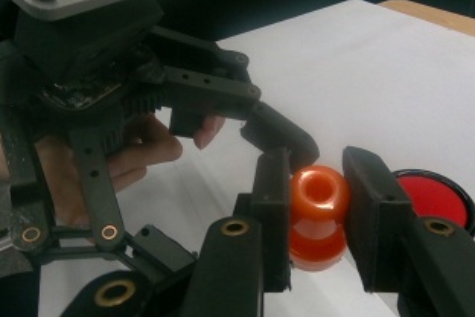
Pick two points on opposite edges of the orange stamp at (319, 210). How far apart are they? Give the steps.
True size: about 3.0 cm
Opposite edges: (317, 270), (321, 167)
Size in pixels = sqrt((321 - 317)^2 + (270 - 167)^2) = 103 px
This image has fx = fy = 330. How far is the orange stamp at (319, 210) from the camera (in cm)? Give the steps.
Distance from the camera = focal length * true size / size in pixels = 330 * 3.0 / 103 = 9.6 cm
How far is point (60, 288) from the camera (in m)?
0.21
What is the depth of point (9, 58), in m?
0.12
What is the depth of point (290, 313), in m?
0.18
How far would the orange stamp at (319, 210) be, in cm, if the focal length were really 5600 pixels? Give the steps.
Distance from the camera = focal length * true size / size in pixels = 5600 * 3.0 / 103 = 163.1 cm
